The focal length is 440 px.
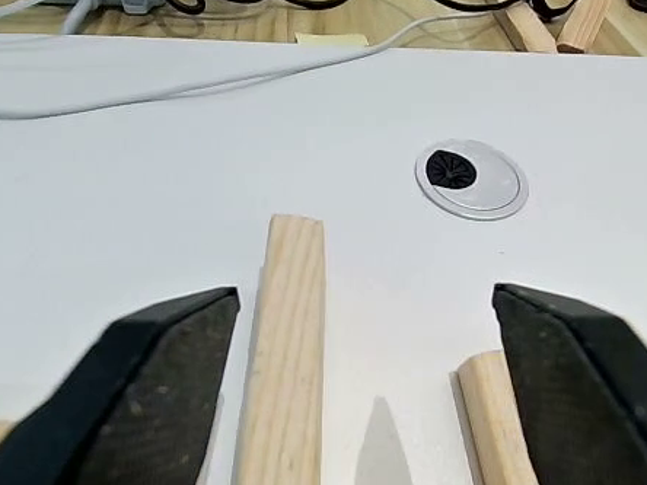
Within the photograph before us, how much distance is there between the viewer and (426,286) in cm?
18.0

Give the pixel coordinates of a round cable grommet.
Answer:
(472,176)

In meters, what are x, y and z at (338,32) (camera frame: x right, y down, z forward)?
(0.012, -0.148, 0.323)

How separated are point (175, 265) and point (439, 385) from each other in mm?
112

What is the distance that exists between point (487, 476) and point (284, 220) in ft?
0.376

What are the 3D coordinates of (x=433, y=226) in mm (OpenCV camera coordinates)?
(51, -7, 201)

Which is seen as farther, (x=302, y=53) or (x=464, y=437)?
(x=302, y=53)

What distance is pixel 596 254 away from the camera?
19.4 cm

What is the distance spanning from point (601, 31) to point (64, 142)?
1.272 ft

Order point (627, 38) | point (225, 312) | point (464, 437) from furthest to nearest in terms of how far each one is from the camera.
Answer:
point (627, 38)
point (464, 437)
point (225, 312)

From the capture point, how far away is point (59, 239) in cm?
18.7

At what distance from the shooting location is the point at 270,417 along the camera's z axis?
125 millimetres

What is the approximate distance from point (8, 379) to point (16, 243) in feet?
0.191

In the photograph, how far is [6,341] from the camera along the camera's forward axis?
0.521 ft

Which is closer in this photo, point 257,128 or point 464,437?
point 464,437

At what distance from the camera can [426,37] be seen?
32.5 cm

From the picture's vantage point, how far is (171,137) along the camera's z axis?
0.229 meters

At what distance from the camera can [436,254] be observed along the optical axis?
0.626ft
